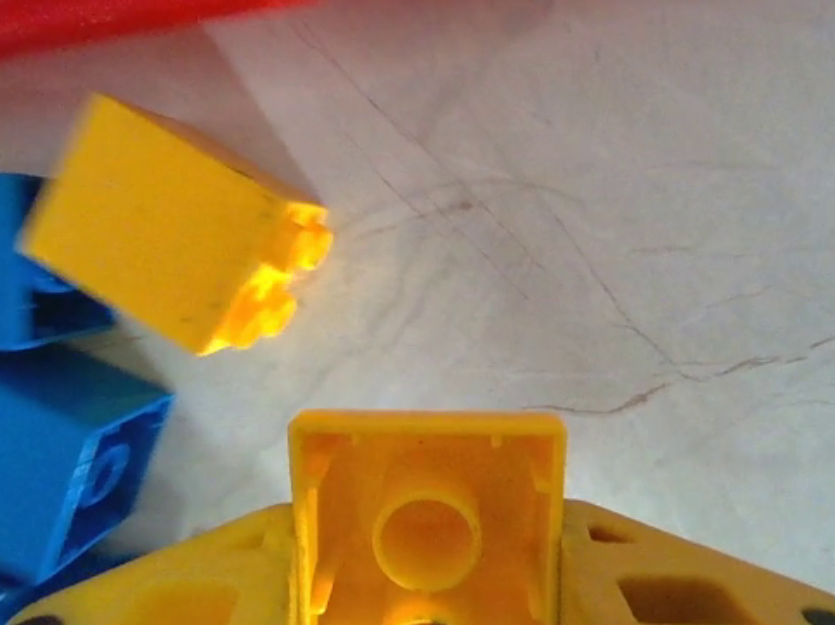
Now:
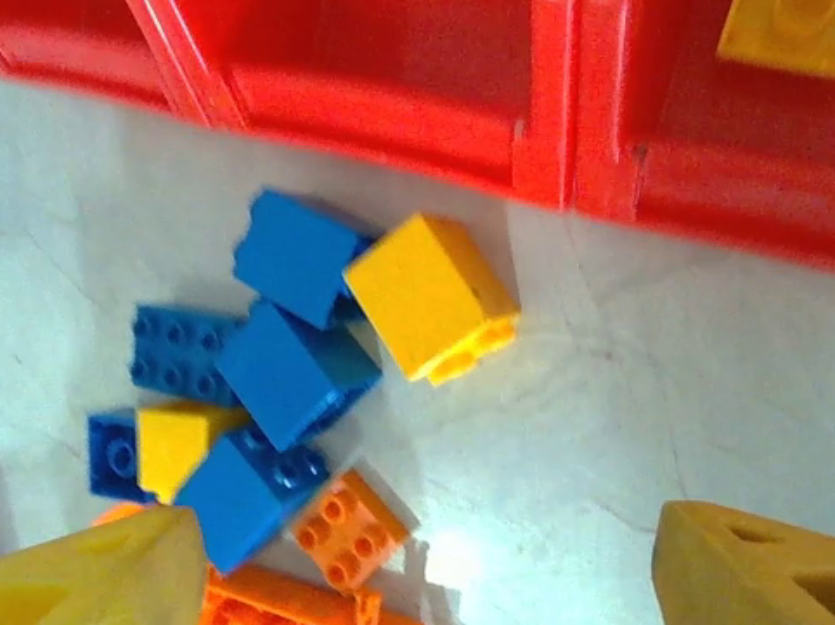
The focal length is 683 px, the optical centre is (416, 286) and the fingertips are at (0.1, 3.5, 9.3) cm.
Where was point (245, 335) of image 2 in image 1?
out of view
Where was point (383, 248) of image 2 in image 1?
[67, 172]
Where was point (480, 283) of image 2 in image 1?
[244, 166]
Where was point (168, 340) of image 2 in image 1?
out of view
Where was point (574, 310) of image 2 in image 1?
[393, 167]
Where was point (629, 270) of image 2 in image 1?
[439, 79]
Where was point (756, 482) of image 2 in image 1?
[716, 273]
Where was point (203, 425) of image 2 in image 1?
out of view
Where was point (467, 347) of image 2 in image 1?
[270, 267]
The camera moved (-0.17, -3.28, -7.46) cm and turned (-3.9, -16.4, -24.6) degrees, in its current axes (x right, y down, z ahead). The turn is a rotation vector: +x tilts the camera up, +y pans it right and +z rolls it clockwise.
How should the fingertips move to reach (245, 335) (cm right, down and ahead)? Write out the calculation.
Same point in image 1: out of view, so can't triangulate
Depth by eye ≈ 22.3 cm
Right of the camera = (x - centre x) × depth / focal length = (245 - 416) × 22.3 / 683 = -5.6 cm
Down from the camera = (y - centre y) × depth / focal length = (335 - 286) × 22.3 / 683 = 1.6 cm
Offset = (right, down, depth) - fingertips = (-5.6, 1.6, 22.3) - (0.1, 3.5, 9.3) = (-5.7, -1.9, 13.0) cm
Between the fingers? no
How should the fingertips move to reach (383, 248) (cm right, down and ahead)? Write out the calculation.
Same point in image 1: (67, 172)
Lens distortion: small
With the camera's turn undone = (67, 172) rotated by (3.9, 16.4, 24.6) degrees = (359, 49)
Shift in y = 49 - 248 = -199 px
Pixels from centre = 49 - 286 = -237 px
Depth = (focal length × move down - pixels from centre × move ahead) / shift = (683 × (-3.28) - (-237) × (-7.46)) / (-199) = (-2240.24 - 1768.02) / (-199) = -4008.26 / (-199) = 20.1 cm
Right of the camera = (x - centre x) × depth / focal length = (383 - 416) × 20.1 / 683 = -1.0 cm
Down from the camera = (y - centre y) × depth / focal length = (248 - 286) × 20.1 / 683 = -1.1 cm
Offset = (right, down, depth) - fingertips = (-1.0, -1.1, 20.1) - (0.1, 3.5, 9.3) = (-1.1, -4.6, 10.8) cm
Between the fingers? no
